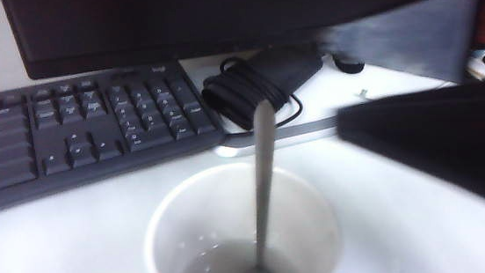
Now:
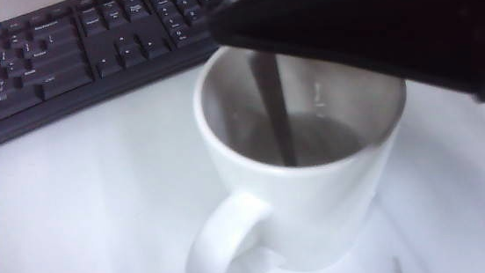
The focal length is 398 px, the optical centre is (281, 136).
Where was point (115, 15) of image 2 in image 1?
[71, 110]
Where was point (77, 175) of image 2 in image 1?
out of view
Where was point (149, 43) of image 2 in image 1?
[102, 144]
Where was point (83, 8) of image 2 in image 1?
[39, 99]
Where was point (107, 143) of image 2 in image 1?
[39, 246]
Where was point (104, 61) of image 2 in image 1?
[51, 158]
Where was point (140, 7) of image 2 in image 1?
[98, 105]
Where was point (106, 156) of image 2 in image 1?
[36, 260]
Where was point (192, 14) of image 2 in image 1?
[150, 119]
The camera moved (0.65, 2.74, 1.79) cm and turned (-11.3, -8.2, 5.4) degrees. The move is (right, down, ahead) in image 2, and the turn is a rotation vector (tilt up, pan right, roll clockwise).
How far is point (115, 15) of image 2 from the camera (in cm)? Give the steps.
Match in image 1: (71, 110)
Lens distortion: small
With the camera's turn undone = (71, 110) rotated by (11.3, 8.2, -5.4) degrees = (130, 50)
Parallax in y = 50 − 15 = 35 px
Pixels from centre = 50 − 136 = -86 px
Depth = (focal length × move down − pixels from centre × move ahead) ÷ parallax = (398 × 2.74 − (-86) × 1.79) ÷ 35 = (1090.52 − (-153.94)) ÷ 35 = 1244.46 ÷ 35 = 35.6 cm
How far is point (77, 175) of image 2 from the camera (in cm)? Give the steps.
Match in image 1: out of view, so can't triangulate
Depth ≈ 28.7 cm
